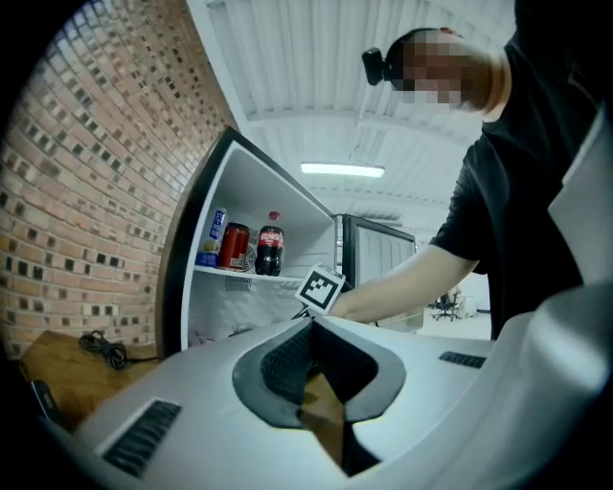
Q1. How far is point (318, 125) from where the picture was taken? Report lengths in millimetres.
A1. 1563 mm

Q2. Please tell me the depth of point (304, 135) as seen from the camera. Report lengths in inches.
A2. 67.7 in

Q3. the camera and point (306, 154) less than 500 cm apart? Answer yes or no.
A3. yes

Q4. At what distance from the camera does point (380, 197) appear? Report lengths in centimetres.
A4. 289.0 cm

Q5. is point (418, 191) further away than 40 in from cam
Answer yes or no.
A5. yes

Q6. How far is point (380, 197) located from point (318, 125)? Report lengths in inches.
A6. 80.0 in

